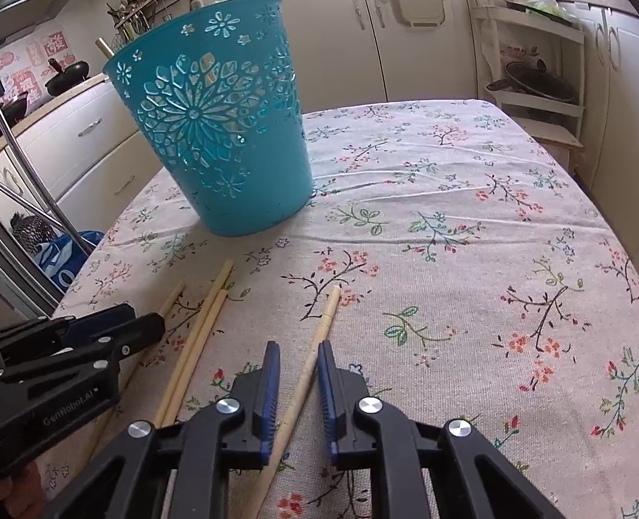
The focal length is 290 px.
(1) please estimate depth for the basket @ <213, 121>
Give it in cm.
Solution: about 14.6 cm
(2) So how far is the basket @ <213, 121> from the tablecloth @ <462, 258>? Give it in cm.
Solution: about 16.2 cm
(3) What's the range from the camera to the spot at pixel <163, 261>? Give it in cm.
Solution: about 21.5 cm
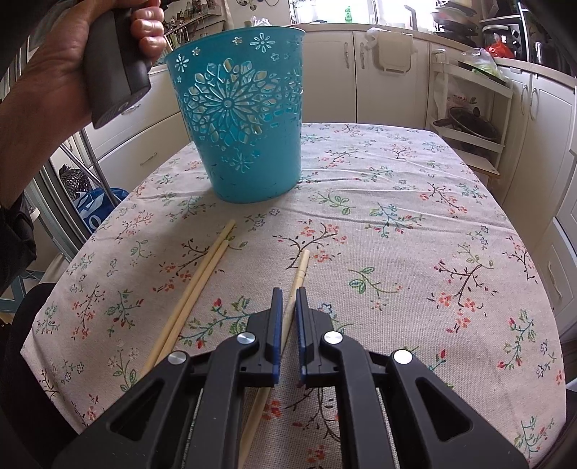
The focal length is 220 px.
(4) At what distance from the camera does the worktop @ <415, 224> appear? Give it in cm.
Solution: about 16.6 cm
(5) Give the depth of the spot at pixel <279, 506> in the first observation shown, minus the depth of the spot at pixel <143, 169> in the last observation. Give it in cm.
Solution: -97.1 cm
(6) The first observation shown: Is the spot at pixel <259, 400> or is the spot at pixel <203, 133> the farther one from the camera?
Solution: the spot at pixel <203, 133>
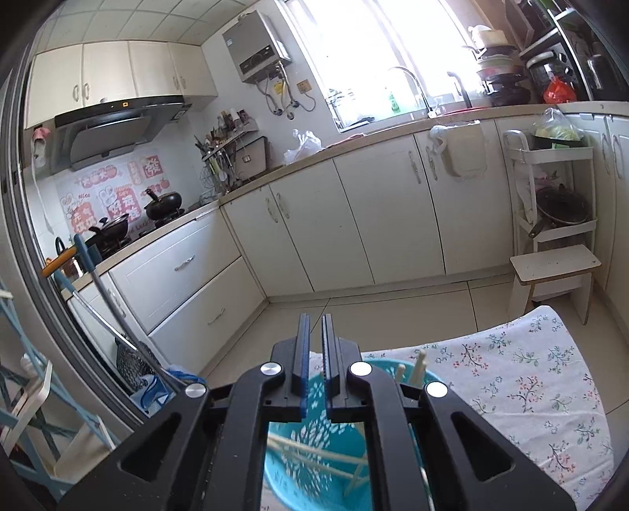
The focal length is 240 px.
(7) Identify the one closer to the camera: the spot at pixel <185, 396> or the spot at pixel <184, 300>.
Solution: the spot at pixel <185, 396>
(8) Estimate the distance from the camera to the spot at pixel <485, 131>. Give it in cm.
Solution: about 68.0 cm
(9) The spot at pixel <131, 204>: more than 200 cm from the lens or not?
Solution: no
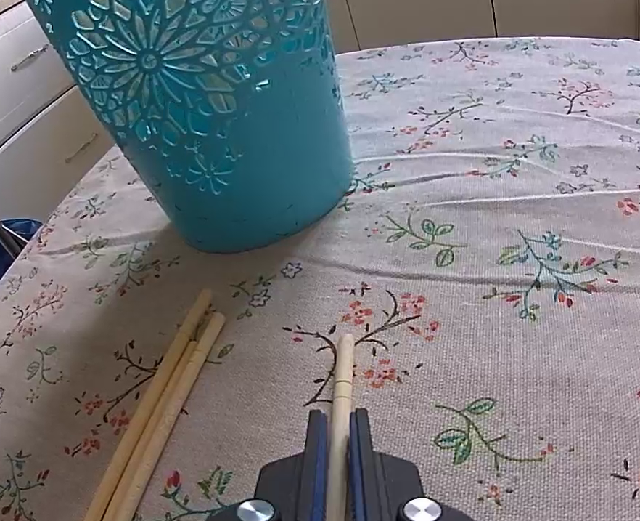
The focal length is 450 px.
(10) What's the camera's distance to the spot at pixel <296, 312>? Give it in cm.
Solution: about 17.0 cm
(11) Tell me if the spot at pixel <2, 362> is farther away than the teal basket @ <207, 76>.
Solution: yes
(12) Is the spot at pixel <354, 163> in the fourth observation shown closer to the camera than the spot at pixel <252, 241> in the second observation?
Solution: no
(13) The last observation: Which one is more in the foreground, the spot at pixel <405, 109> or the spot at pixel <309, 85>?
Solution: the spot at pixel <309, 85>
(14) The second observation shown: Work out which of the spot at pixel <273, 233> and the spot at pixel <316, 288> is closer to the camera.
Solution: the spot at pixel <316, 288>
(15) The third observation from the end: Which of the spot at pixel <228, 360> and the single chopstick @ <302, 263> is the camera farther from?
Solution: the single chopstick @ <302, 263>
